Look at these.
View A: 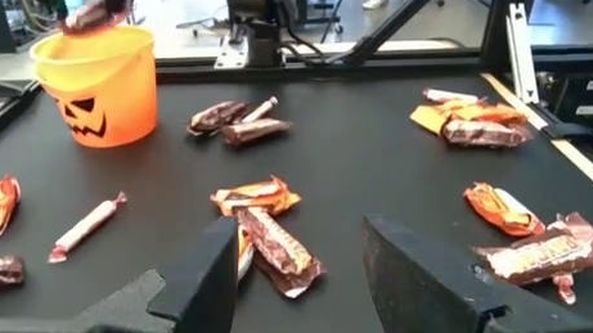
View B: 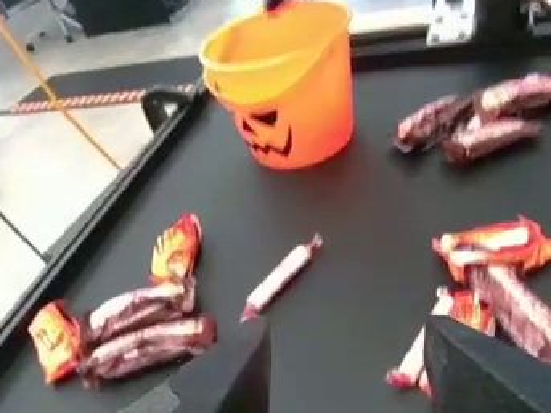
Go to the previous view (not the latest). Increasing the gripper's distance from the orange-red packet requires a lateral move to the left.
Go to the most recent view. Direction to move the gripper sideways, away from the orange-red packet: right.
